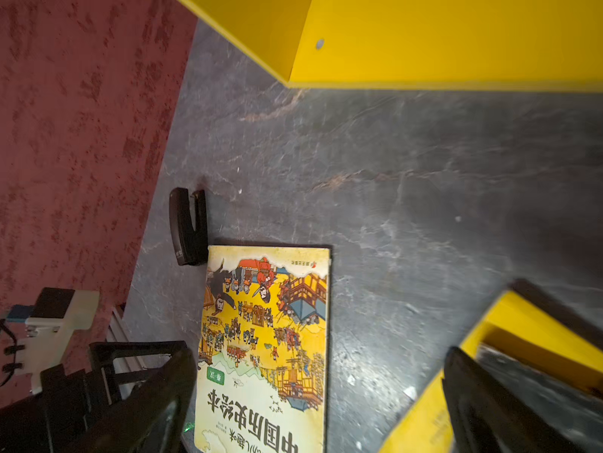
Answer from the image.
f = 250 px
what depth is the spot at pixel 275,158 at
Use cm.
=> About 29.7 cm.
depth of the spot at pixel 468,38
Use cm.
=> About 16.9 cm.
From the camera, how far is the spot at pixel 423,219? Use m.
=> About 0.187 m.
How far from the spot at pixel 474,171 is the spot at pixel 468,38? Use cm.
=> About 8.8 cm.
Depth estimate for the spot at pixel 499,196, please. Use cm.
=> About 15.9 cm.
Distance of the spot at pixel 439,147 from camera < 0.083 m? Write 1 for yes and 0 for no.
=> 0
